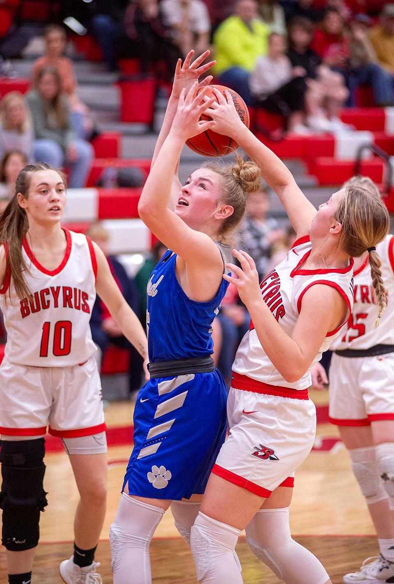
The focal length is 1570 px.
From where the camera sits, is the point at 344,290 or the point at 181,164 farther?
the point at 181,164

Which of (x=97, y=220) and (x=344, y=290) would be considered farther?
(x=97, y=220)

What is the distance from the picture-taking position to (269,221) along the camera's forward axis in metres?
16.4

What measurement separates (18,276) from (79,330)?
14.6 inches

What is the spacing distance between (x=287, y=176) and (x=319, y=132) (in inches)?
601

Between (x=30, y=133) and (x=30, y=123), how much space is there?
0.30 feet

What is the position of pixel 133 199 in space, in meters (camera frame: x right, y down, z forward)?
(-0.64, -0.93, 15.77)

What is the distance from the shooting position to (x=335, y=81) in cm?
2152

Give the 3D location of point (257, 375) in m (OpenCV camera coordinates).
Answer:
(0.20, 0.28, 5.30)

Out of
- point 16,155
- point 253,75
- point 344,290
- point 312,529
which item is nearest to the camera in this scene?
point 344,290

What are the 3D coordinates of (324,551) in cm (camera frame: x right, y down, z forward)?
(63, 128, 774)

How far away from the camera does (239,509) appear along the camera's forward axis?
5031mm

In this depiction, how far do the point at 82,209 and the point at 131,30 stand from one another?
454 cm

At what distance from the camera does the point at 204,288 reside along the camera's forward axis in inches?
206

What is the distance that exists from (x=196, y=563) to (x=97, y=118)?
1470 cm

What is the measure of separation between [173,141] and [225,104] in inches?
26.9

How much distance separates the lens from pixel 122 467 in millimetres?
10422

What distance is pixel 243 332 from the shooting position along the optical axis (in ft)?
47.8

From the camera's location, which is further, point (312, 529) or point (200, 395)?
point (312, 529)

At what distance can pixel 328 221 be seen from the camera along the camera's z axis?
5.31 meters

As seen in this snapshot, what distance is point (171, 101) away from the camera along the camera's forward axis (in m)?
5.59

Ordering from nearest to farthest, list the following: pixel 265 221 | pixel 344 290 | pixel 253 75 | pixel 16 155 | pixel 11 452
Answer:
pixel 344 290 < pixel 11 452 < pixel 16 155 < pixel 265 221 < pixel 253 75

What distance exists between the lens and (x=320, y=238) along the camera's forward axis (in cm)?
538
